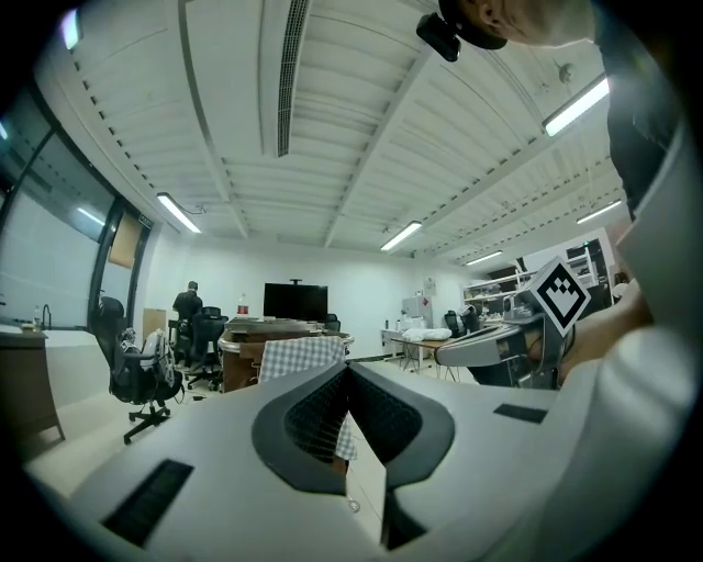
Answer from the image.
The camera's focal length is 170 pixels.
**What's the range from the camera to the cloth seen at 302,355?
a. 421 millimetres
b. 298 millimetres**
a

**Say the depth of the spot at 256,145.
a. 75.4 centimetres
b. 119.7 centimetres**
b

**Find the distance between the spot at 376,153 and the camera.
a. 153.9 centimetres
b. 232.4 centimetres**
a

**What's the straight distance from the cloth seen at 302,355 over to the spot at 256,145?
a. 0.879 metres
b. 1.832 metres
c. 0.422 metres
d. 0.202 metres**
b

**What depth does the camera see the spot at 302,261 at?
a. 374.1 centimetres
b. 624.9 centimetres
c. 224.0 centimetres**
a

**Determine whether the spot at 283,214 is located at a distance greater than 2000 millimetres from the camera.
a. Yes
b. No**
a

